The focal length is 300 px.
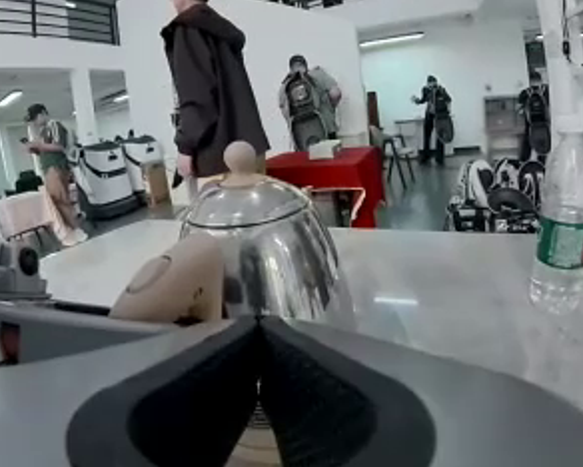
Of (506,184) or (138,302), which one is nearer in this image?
(138,302)

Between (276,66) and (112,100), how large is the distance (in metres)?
3.792

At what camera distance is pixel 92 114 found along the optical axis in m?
3.816

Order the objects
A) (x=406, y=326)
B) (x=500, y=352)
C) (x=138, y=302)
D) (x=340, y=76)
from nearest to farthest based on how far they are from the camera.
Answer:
(x=138, y=302) < (x=500, y=352) < (x=406, y=326) < (x=340, y=76)

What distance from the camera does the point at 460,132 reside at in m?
4.723

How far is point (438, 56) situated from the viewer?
14.274 feet

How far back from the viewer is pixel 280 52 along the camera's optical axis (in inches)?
125.67

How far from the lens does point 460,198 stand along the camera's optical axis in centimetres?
240.8

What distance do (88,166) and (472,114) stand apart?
6005 millimetres

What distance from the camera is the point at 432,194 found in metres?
3.249

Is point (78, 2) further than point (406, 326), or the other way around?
point (78, 2)

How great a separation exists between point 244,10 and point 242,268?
406.1cm

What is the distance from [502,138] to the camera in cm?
440.6

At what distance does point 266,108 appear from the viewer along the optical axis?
3.463m

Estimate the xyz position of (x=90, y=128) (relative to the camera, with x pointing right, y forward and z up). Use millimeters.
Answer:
(-3101, 3839, 1519)

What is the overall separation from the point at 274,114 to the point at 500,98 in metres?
3.836

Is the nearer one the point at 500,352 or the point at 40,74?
the point at 500,352

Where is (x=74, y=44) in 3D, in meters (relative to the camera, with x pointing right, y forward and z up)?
(-3.203, 3.186, 2.673)

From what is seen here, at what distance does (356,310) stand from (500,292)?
0.674 feet

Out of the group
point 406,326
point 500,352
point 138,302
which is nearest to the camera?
point 138,302

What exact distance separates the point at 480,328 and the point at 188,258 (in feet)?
1.144

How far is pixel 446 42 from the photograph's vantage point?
4.216m

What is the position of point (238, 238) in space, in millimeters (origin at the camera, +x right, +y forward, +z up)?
(-35, 199, -4)
